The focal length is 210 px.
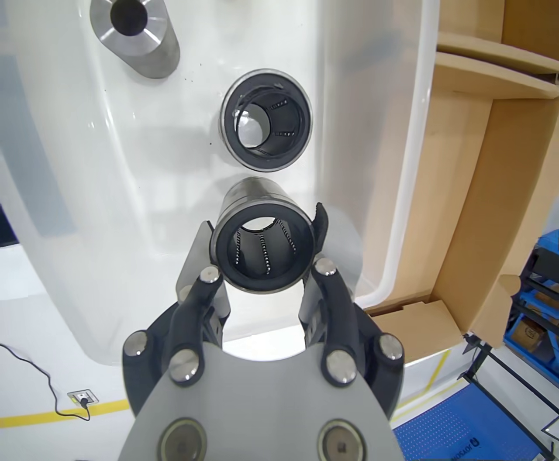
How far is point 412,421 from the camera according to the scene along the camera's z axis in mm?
2005

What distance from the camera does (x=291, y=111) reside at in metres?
0.123

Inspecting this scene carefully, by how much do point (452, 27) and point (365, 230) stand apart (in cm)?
22.1

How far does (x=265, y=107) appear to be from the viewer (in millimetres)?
162

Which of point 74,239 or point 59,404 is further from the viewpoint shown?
point 59,404

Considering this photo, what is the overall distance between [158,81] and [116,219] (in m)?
0.117

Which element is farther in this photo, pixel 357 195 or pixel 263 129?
pixel 263 129

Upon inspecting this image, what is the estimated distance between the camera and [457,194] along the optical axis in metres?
0.259

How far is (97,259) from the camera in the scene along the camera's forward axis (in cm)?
18.4

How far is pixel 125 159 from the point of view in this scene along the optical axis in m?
0.164

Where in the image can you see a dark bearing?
[251, 198]

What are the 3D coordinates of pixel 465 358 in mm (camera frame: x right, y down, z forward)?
(2252, 1602, 2226)

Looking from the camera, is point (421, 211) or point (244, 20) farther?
point (421, 211)

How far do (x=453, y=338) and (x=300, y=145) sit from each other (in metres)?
0.371

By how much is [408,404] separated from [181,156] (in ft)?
10.904

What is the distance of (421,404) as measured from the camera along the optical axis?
2.139 m

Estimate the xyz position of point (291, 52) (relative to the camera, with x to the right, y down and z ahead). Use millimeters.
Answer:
(15, -135, 162)

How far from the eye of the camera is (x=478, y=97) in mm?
211
